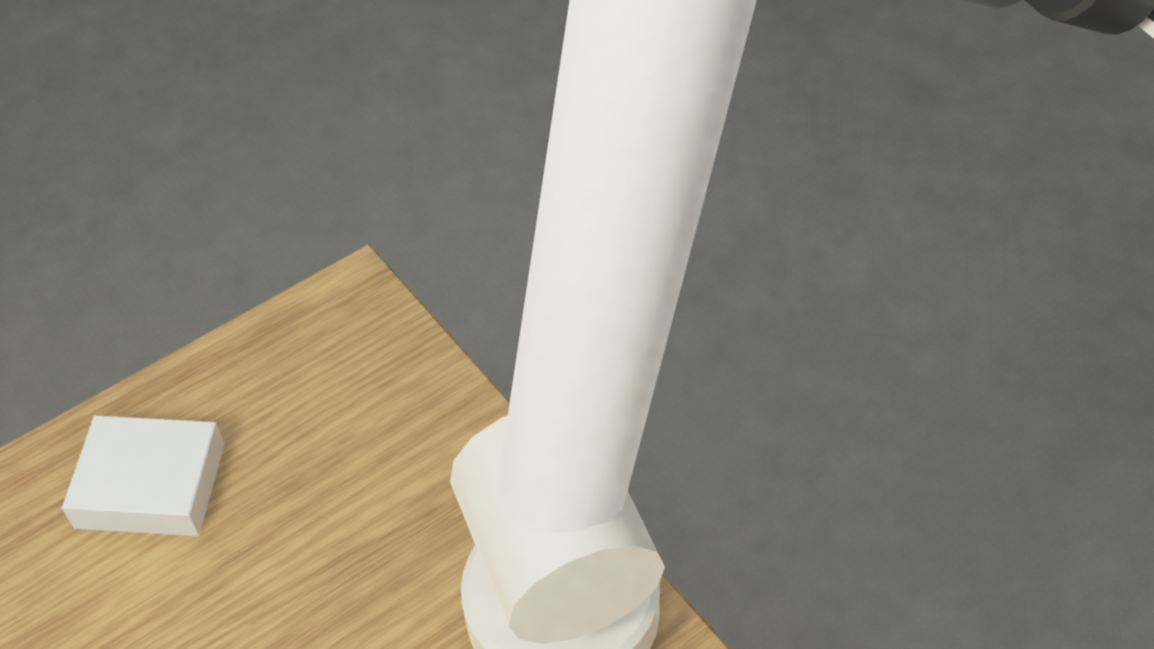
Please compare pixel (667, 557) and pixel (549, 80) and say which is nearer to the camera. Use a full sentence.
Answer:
Pixel (667, 557) and pixel (549, 80) differ in depth, and the closer of them is pixel (667, 557).
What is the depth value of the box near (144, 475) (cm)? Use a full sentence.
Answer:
In camera coordinates, the box near (144, 475) has a depth of 81.5 centimeters.
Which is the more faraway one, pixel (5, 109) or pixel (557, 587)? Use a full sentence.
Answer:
Of pixel (5, 109) and pixel (557, 587), the camera is farther from pixel (5, 109).
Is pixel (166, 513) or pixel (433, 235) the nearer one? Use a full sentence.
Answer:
Comparing pixel (166, 513) with pixel (433, 235), the nearer to the camera is pixel (166, 513).
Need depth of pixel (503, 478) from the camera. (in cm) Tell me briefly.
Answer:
The photo places pixel (503, 478) at a depth of 66.8 centimeters.
